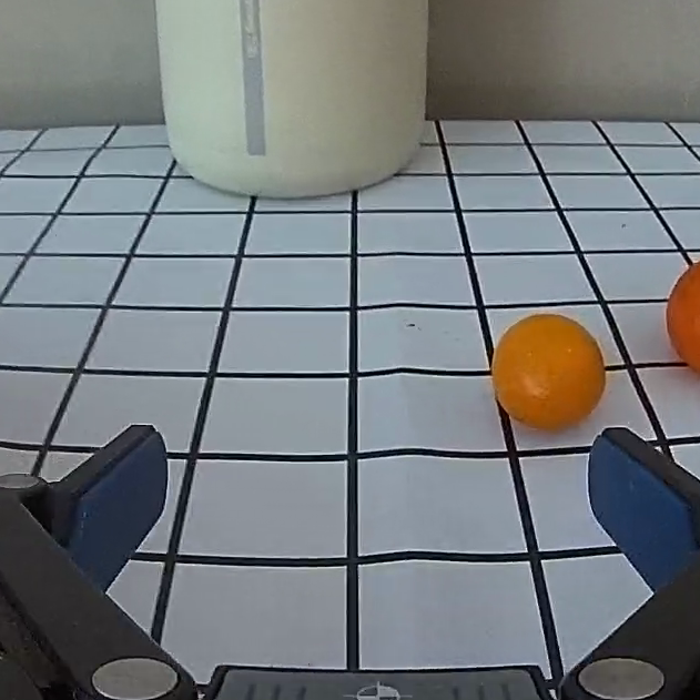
**Question:** Can you tell whether the small orange at pixel <548, 373> is broader than 5 cm?
**Answer:** No.

